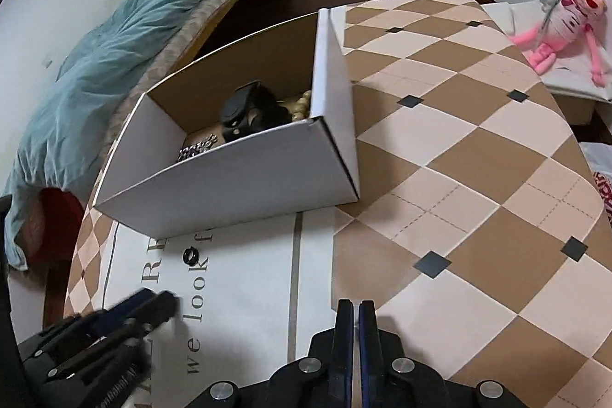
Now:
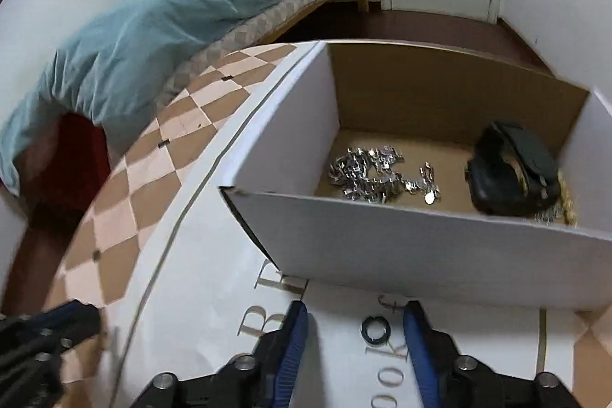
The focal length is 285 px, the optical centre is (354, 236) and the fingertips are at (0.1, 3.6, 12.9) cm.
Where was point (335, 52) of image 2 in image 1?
[151, 94]
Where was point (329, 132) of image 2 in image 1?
[174, 141]
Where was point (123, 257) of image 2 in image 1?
[94, 267]
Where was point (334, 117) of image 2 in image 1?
[176, 131]
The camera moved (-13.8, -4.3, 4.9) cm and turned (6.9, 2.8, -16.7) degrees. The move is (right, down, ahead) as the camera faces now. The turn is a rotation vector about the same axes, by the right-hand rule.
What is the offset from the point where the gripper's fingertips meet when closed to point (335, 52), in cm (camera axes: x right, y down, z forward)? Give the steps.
In image 1: (151, 94)
Lens distortion: too large to triangulate
Estimated depth ≈ 14.3 cm
Right of the camera ≈ -1.1 cm
Down from the camera ≈ -10.9 cm
From the fingertips = (right, down, depth) - fingertips = (-1.1, -10.9, 14.3) - (0.1, 3.6, 12.9) = (-1.2, -14.5, 1.4) cm
If I closed now, would that point be between the fingertips? no
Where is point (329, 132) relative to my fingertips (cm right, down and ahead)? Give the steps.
In image 1: (174, 141)
Lens distortion: too large to triangulate
Estimated depth ≈ 17.2 cm
Right of the camera ≈ -1.6 cm
Down from the camera ≈ -6.6 cm
From the fingertips = (right, down, depth) - fingertips = (-1.6, -6.6, 17.2) - (0.1, 3.6, 12.9) = (-1.7, -10.2, 4.3) cm
If I closed now, would that point be between the fingertips? no
